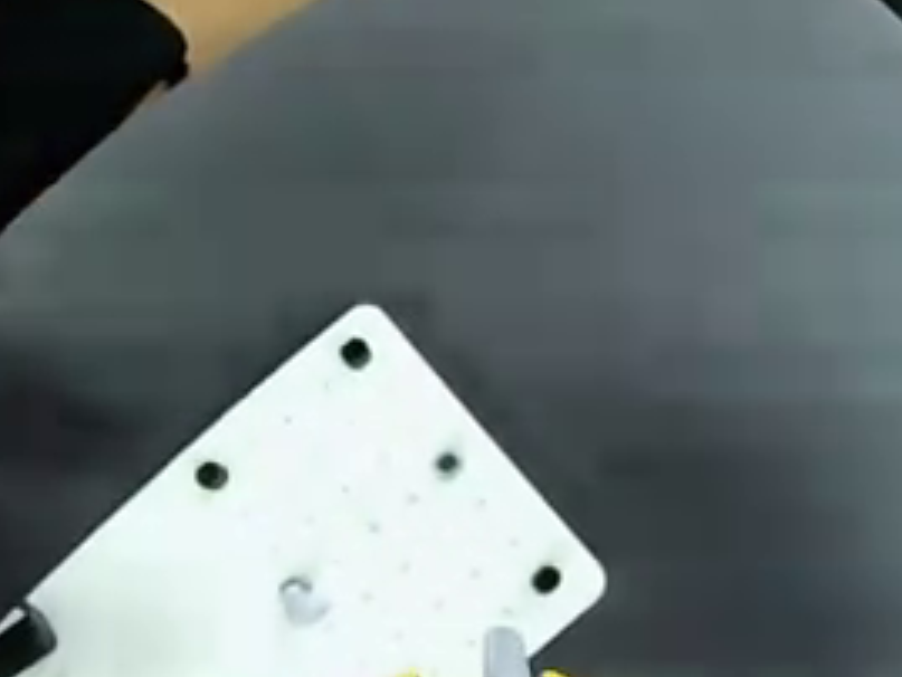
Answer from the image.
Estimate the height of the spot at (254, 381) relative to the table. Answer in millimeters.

approximately 0 millimetres

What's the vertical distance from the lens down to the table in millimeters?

approximately 292 millimetres

